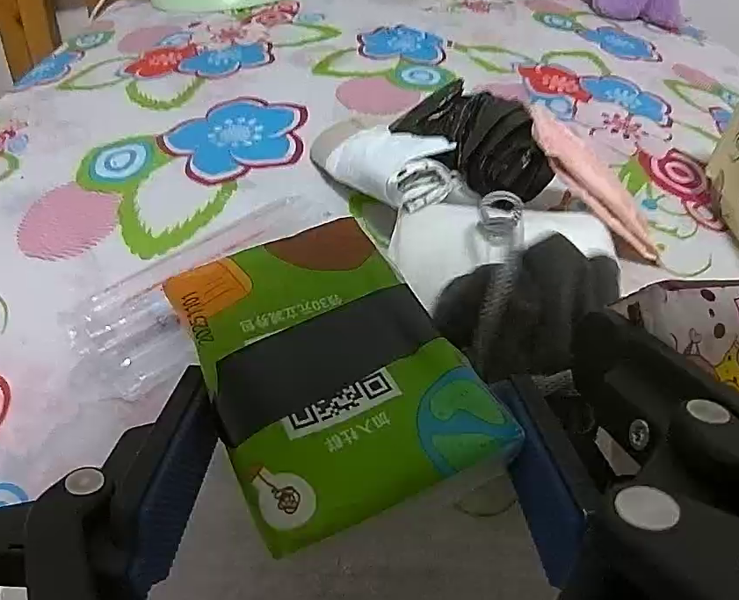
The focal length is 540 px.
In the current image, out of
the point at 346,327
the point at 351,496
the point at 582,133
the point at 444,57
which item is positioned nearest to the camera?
the point at 351,496

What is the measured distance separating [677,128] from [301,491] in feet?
1.153

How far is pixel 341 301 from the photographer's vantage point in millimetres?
117

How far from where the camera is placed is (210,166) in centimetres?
26.4

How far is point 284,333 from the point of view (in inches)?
4.33

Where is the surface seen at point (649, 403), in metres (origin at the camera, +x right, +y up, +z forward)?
(0.046, -0.018, 0.079)

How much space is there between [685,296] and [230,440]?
0.090 meters

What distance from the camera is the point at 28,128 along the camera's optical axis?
0.296m

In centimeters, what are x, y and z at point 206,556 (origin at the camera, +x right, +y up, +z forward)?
(-4.5, -7.3, 13.5)

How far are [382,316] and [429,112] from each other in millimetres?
159

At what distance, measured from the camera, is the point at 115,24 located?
44.1cm

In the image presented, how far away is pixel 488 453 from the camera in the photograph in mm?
94

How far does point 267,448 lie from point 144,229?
16.9 centimetres

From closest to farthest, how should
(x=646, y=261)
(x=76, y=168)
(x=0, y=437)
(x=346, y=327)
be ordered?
(x=346, y=327)
(x=0, y=437)
(x=646, y=261)
(x=76, y=168)

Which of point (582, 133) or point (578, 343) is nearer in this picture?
point (578, 343)

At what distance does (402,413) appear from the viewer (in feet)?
0.330

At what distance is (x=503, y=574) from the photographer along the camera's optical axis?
13.4cm

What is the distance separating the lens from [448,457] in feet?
0.309

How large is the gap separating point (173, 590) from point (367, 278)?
3.99 inches

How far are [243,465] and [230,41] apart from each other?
39.3 centimetres

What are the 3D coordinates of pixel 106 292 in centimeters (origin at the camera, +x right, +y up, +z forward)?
(-10.7, 0.1, 20.2)

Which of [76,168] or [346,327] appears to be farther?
[76,168]

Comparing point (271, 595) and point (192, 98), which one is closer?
point (271, 595)
